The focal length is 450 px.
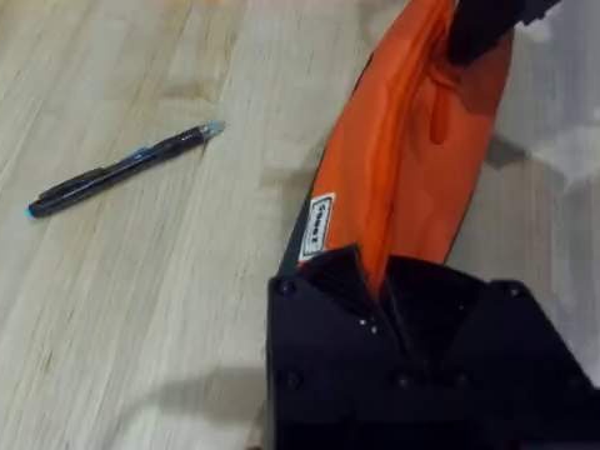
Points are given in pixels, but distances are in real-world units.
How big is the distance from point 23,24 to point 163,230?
0.245 meters

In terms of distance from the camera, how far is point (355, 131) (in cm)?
22.5

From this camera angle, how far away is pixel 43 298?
274mm

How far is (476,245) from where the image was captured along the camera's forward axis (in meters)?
0.287

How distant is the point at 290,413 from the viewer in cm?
10.3

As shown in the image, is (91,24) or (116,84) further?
(91,24)

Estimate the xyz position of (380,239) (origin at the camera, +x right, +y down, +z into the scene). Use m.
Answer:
(0.034, 0.006, 0.197)

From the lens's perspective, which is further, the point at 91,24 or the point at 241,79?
the point at 91,24

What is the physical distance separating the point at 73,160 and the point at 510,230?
297mm

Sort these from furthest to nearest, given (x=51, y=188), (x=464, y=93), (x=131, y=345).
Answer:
(x=51, y=188) > (x=131, y=345) > (x=464, y=93)

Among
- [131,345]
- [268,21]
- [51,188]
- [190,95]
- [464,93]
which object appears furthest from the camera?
[268,21]

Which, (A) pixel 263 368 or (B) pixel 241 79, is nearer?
(A) pixel 263 368

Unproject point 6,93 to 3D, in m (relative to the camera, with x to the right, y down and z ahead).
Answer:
(-0.232, -0.105, 0.343)

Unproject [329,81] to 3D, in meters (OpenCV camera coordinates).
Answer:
(0.021, -0.106, 0.341)

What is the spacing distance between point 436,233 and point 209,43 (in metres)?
0.242

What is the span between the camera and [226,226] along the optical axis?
293 millimetres

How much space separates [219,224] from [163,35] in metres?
0.180

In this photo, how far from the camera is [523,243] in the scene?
0.287 meters

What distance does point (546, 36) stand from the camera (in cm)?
35.5

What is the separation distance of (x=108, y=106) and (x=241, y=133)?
4.23 inches

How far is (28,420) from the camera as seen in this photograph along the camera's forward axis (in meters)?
0.244

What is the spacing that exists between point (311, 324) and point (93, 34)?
13.76 inches

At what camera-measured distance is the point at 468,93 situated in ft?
0.795
